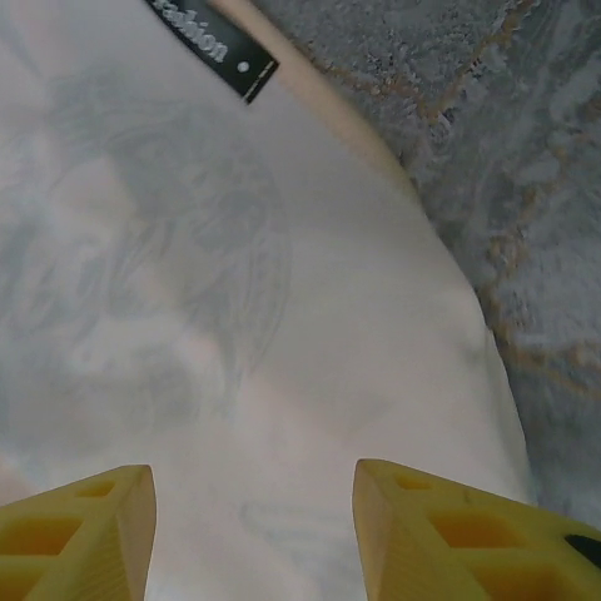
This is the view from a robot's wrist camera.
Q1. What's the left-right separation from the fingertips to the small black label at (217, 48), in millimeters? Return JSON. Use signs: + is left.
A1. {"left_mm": 11}

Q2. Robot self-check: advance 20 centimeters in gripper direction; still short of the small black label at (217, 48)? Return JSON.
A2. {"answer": false}

